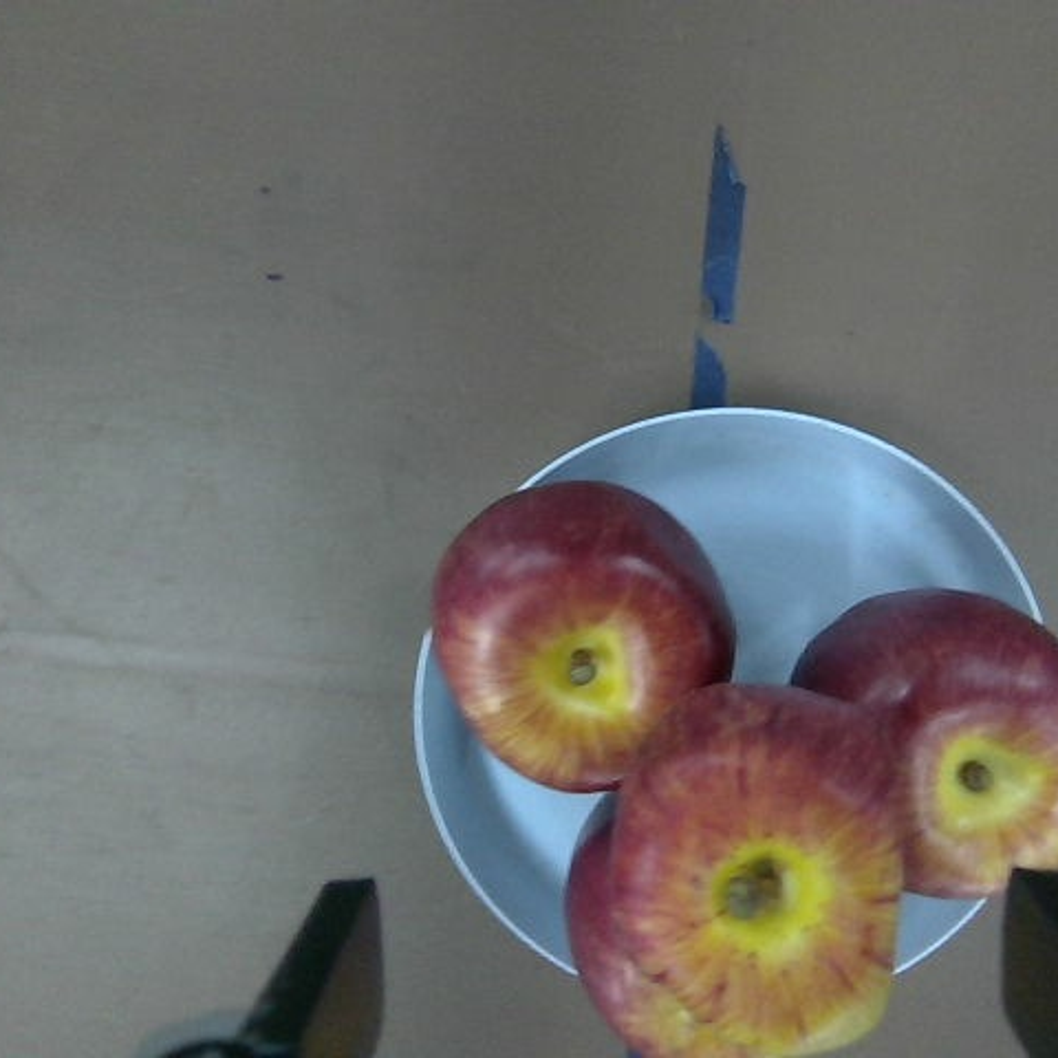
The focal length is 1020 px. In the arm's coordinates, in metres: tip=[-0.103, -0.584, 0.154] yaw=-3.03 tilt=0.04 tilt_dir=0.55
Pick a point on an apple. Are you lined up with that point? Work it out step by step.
Apple: at (754, 880)
Going straight down, the gripper lands at: (682, 821)
Error right in the image ≈ 0.014 m
Error up in the image ≈ -0.013 m
Image right, in the arm's axes = (cos(yaw), sin(yaw)) = (cos(-3.03), sin(-3.03)) = (-0.994, -0.111)
Image up, in the arm's axes = (-sin(yaw), cos(yaw)) = (0.111, -0.994)
Move = error right × image right + error up × image up = 0.014 × (-0.994, -0.111) + (-0.013) × (0.111, -0.994) = (-0.015, 0.011) m
New position = tip + move = (-0.103, -0.584) + (-0.015, 0.011) = (-0.118, -0.573) m
Distance to move = √((-0.015)² + 0.011²) = 0.019 m
Lined up (within 0.02 m)? 0.019 < 0.02, so yes
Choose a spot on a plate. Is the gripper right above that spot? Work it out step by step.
Plate: at (827, 519)
Going straight down, the gripper lands at: (682, 821)
Error right in the image ≈ 0.045 m
Error up in the image ≈ 0.046 m
Image right, in the arm's axes = (cos(yaw), sin(yaw)) = (cos(-3.03), sin(-3.03)) = (-0.994, -0.111)
Image up, in the arm's axes = (-sin(yaw), cos(yaw)) = (0.111, -0.994)
Move = error right × image right + error up × image up = 0.045 × (-0.994, -0.111) + 0.046 × (0.111, -0.994) = (-0.040, -0.051) m
New position = tip + move = (-0.103, -0.584) + (-0.040, -0.051) = (-0.143, -0.635) m
Distance to move = √((-0.040)² + (-0.051)²) = 0.065 m
Lined up (within 0.02 m)? 0.065 ≥ 0.02, so no
